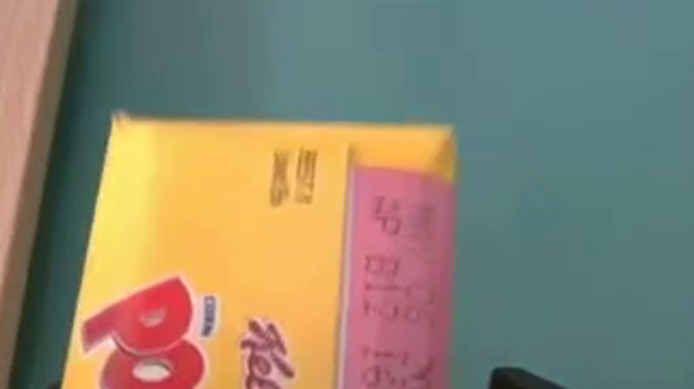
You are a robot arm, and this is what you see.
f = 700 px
Which is nearer to the camera, would you say: the surface at (539, 165) or the yellow cereal box located at (234, 312)?
Answer:
the yellow cereal box located at (234, 312)
At what distance from the camera does the surface at (599, 70) appear?
Answer:
~9.5 in
Is it the case that the surface at (292, 42) lies farther from the camera than the surface at (344, 148)? Write 1 for yes and 0 for no.
Answer:
1
Give the depth of the surface at (535, 173) relative to the camera.
Answer:
~8.8 in
